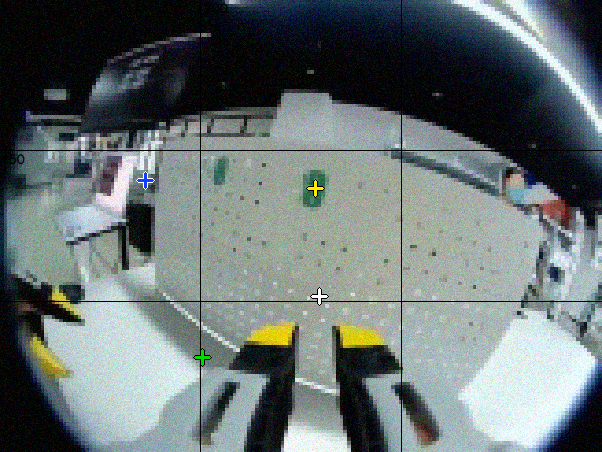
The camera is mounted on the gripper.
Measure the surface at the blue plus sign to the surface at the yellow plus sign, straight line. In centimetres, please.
428.4 centimetres
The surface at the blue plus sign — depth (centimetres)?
278.3 centimetres
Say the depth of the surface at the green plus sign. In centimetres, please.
26.2 centimetres
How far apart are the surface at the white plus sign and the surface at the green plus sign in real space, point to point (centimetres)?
25.0 centimetres
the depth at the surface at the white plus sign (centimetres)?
24.7 centimetres
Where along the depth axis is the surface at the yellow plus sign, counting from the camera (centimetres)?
23.2 centimetres
